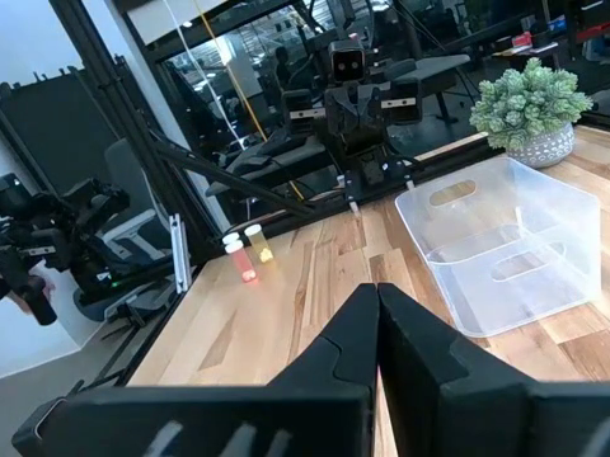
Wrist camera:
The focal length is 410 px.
- the surface at <450, 67> to the surface at <530, 405> dist: 44.4 inches
- depth at the surface at <530, 405>: 1.3 inches
- the surface at <427, 300> observed depth: 15.9 inches
- the surface at <450, 67> distance to camera: 40.0 inches
- depth of the surface at <290, 222>: 30.4 inches
- camera depth of the surface at <93, 170>: 114.9 inches
- lens-to-surface at <508, 297> distance: 12.1 inches
- the surface at <93, 76> observed depth: 27.3 inches
